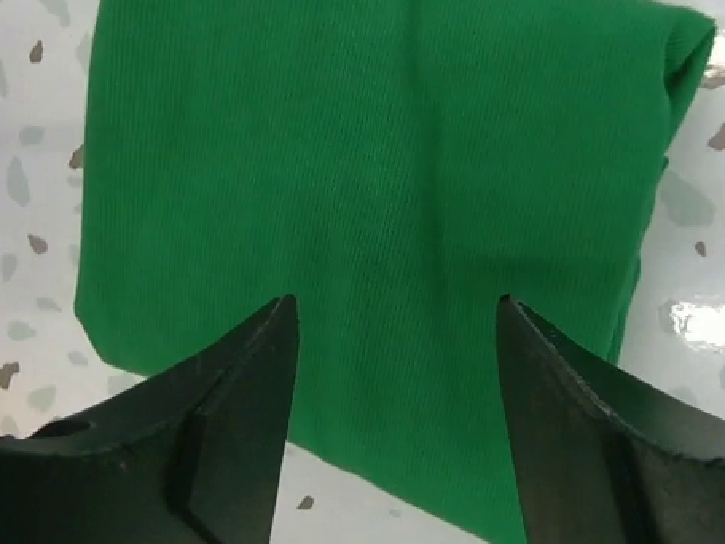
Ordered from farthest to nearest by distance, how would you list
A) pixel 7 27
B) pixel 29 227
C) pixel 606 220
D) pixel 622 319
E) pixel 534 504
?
pixel 29 227
pixel 7 27
pixel 622 319
pixel 606 220
pixel 534 504

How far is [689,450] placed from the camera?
0.064 metres

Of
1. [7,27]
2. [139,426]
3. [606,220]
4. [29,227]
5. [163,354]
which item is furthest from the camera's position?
[29,227]

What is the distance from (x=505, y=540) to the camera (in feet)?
0.714

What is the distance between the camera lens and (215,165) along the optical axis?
0.207m

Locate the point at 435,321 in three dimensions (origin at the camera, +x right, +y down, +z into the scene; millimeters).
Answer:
(24, 16, 202)

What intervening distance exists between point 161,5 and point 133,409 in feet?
0.498

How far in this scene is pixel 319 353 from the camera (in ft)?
0.712

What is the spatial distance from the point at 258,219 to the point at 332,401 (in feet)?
0.221

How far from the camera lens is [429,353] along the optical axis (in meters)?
0.204

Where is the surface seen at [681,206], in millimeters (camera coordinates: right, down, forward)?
(105, -21, 198)

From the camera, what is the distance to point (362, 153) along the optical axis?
0.196 m

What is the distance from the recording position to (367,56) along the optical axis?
191mm

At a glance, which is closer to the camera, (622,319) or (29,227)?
(622,319)

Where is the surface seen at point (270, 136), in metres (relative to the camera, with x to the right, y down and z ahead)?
(-0.029, -0.044, 0.202)

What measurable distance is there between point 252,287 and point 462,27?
108mm

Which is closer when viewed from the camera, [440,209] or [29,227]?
[440,209]

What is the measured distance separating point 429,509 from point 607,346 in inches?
3.43

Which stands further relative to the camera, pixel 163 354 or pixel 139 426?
pixel 163 354

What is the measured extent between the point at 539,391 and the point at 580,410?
0.070ft

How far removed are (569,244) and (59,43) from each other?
220 millimetres

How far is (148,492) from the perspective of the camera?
0.065 m

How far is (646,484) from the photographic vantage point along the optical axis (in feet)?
0.193
